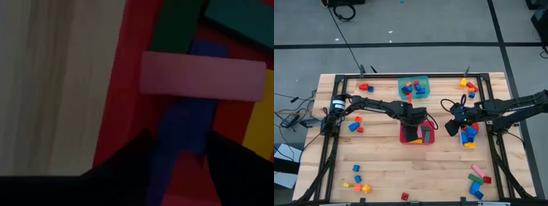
Need to align with the pink bar near (203,76): what's my horizontal and vertical correction?
1: right: 1cm; up: 4cm
2: right: 1cm; down: 4cm
1
What's the approach-axis offset to the pink bar near (203,76) from the fingertips in cm? A rough figure will do.
1cm
